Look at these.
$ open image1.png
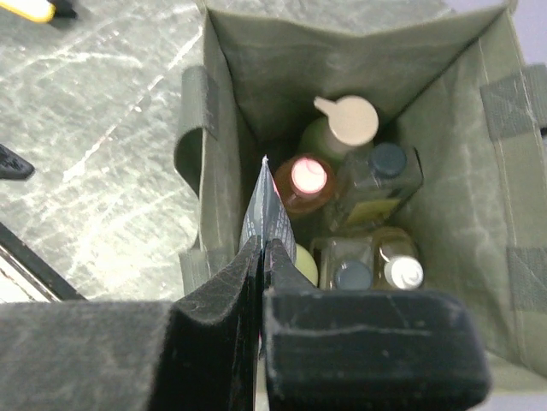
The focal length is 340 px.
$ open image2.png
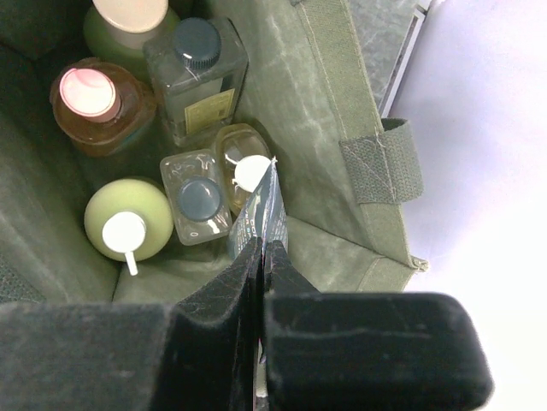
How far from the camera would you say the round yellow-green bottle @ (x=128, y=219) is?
approx. 0.257 m
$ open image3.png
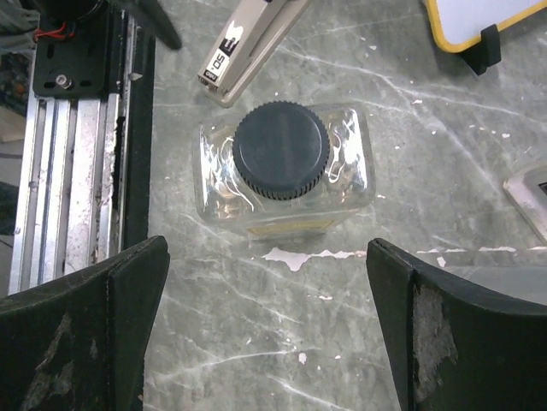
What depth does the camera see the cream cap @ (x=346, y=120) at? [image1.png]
approx. 0.323 m
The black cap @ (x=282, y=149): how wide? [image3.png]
approx. 0.035 m
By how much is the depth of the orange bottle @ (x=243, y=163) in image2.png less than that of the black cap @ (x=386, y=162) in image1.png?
0.050 m
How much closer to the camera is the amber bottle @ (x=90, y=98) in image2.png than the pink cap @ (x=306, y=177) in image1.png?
0.090 m
